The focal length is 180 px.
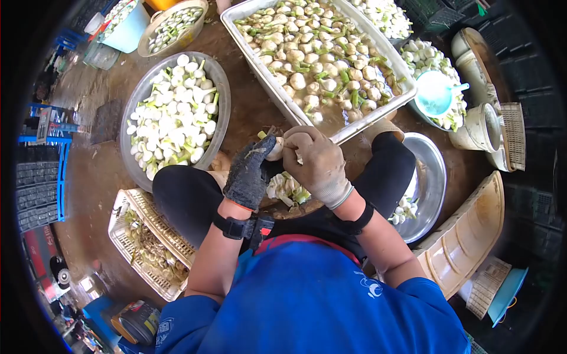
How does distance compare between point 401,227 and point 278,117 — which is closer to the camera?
point 278,117

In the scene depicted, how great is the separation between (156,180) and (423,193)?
1279 mm

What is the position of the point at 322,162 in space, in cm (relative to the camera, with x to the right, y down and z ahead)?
(4.2, -3.0, 25.4)

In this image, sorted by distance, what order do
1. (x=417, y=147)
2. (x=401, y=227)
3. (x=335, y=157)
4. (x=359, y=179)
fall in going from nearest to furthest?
(x=335, y=157) → (x=359, y=179) → (x=417, y=147) → (x=401, y=227)

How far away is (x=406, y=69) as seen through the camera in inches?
19.01

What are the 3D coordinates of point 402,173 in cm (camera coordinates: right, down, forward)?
(29.5, -2.5, 42.4)

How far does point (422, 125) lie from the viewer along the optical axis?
2.918 ft

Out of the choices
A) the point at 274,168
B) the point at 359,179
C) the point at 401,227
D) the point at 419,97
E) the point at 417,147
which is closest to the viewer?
the point at 274,168

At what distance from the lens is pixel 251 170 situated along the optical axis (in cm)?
27.2

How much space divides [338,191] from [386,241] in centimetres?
13.2

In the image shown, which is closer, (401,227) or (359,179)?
(359,179)

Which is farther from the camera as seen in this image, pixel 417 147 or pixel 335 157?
pixel 417 147

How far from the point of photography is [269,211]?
32.97 inches

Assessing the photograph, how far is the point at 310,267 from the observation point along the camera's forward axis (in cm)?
25.3

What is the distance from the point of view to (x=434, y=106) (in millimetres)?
649

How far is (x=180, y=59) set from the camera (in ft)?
1.830

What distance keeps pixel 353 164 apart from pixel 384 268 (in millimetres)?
717

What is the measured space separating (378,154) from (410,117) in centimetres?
63.9

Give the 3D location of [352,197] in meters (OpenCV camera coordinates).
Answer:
(0.099, 0.023, 0.289)

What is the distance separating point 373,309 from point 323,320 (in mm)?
67

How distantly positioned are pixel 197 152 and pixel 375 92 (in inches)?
29.06

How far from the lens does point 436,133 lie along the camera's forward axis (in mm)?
911

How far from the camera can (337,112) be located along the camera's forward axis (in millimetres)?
549
